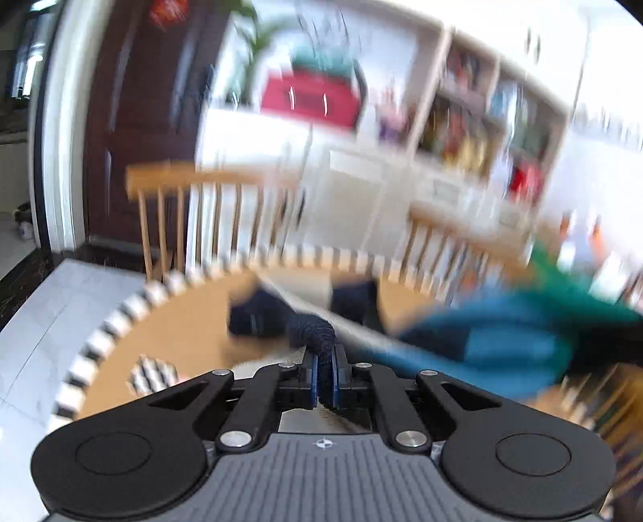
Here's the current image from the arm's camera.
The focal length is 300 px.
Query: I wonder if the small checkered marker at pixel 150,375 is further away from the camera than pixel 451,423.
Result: yes
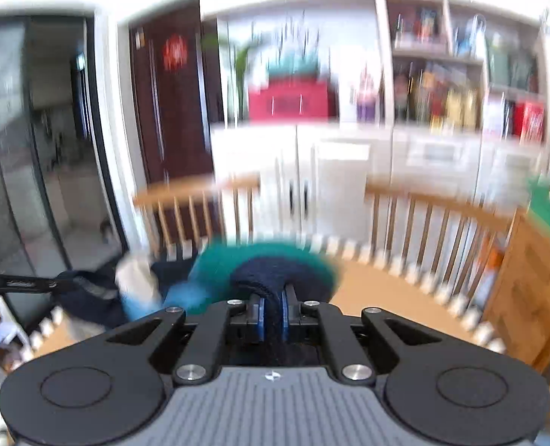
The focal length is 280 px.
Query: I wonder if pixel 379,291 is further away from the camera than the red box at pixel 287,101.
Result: no
